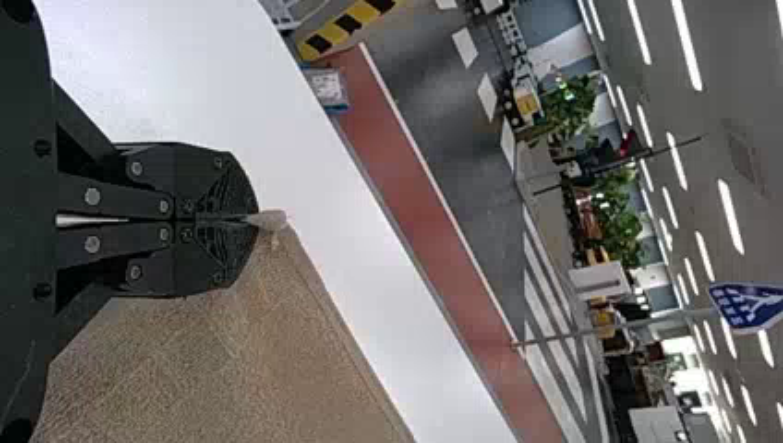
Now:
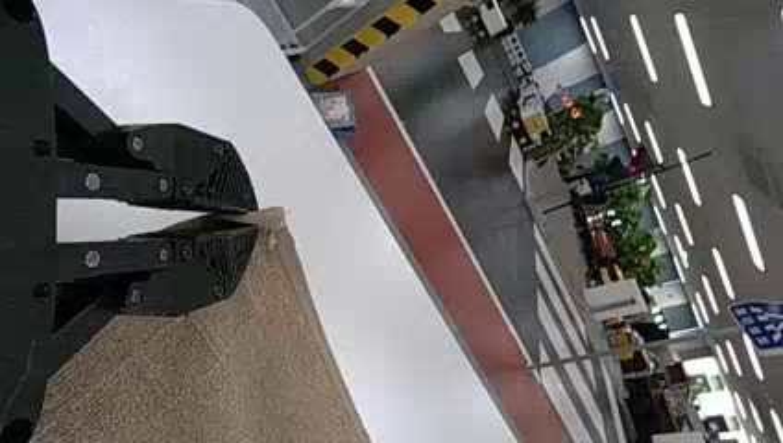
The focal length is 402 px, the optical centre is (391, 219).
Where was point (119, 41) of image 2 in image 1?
[122, 25]
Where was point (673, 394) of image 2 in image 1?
[650, 371]
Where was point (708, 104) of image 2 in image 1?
[699, 88]
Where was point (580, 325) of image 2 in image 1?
[565, 305]
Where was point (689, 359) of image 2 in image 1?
[668, 338]
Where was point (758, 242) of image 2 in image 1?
[739, 226]
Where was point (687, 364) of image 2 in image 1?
[666, 343]
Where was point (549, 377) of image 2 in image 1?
[533, 354]
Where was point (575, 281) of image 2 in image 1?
[562, 262]
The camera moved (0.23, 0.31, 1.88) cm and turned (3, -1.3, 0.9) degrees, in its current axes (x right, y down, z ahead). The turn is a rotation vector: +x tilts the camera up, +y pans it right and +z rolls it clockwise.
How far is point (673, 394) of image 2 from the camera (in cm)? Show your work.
Same point in image 1: (650, 371)
Lens distortion: small
Corrected for the turn = (650, 371) rotated by (-3, 1.3, -0.9) degrees = (672, 394)
Shift in x = 672 - 673 = -1 px, too small to triangulate
Estimated depth ≈ 826.3 cm
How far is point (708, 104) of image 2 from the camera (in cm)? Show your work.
Same point in image 1: (699, 88)
Lens distortion: small
Corrected for the turn = (699, 88) rotated by (-3, 1.3, -0.9) degrees = (707, 104)
Shift in x = 707 - 708 = -1 px, too small to triangulate
Estimated depth ≈ 514.1 cm
